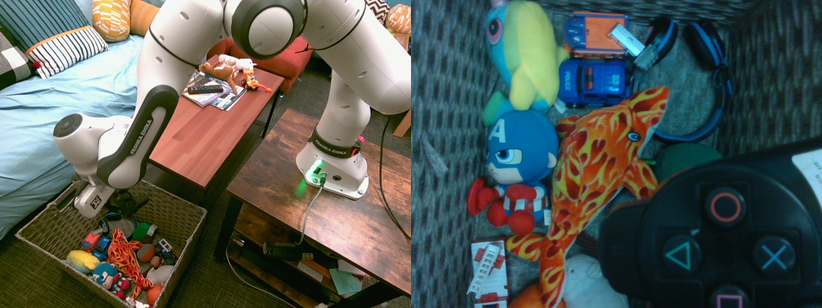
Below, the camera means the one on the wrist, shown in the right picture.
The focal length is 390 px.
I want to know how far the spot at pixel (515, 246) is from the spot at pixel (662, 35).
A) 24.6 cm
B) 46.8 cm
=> A
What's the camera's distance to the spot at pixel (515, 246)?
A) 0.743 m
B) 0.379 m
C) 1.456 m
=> B
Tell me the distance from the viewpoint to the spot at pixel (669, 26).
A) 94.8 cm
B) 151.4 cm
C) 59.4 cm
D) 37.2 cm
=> D
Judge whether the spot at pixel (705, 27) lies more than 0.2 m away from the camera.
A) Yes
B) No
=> A
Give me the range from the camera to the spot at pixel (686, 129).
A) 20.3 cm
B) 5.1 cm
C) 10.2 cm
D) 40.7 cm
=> D
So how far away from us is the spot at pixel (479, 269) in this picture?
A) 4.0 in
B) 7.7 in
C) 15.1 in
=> C
